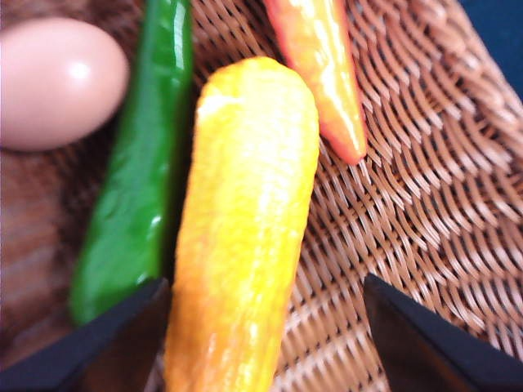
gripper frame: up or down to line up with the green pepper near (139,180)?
up

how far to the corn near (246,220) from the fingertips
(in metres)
0.024 metres

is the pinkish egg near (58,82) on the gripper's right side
no

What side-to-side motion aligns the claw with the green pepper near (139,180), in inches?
1.8 inches to the left

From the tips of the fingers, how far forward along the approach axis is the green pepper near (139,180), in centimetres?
2.0 centimetres

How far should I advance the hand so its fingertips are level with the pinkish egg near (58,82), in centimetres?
3.7 centimetres

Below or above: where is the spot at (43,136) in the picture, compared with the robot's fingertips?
above

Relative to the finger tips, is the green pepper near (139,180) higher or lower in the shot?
higher

